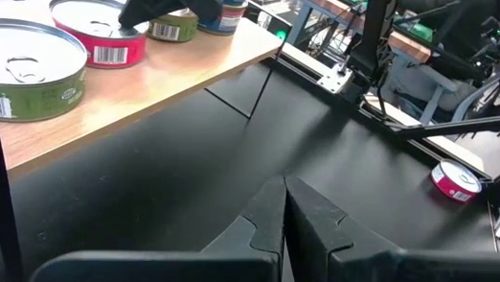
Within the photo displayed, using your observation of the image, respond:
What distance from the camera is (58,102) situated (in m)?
0.22

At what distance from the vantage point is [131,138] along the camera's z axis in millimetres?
443

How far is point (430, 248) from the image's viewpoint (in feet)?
1.55

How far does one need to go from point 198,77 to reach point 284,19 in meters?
2.25

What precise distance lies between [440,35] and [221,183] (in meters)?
1.74

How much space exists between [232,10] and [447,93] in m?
1.94

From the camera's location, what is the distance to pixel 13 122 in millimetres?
210

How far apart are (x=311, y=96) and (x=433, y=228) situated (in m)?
0.36

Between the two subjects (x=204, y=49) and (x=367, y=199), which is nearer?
(x=204, y=49)

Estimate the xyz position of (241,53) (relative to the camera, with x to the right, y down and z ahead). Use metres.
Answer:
(-0.011, -0.116, 0.410)

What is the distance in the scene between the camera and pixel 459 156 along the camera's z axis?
27.80 inches

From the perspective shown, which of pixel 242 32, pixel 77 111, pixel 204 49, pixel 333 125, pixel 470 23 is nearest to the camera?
pixel 77 111

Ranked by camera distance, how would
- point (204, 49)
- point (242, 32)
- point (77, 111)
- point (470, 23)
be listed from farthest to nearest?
1. point (470, 23)
2. point (242, 32)
3. point (204, 49)
4. point (77, 111)

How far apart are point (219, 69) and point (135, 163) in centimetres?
17.1

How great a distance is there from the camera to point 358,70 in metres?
0.66

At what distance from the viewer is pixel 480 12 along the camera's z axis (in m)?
1.57

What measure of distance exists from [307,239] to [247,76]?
63.5 cm

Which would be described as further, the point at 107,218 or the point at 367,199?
the point at 367,199

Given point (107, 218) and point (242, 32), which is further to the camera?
point (242, 32)

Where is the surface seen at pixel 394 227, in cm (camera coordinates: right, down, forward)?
(22.7, 13.6, 48.2)

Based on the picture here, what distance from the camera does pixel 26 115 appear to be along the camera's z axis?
209 millimetres

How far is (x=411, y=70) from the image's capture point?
6.327ft

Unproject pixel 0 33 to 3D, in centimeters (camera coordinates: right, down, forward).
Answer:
(-18.0, -7.8, 22.4)
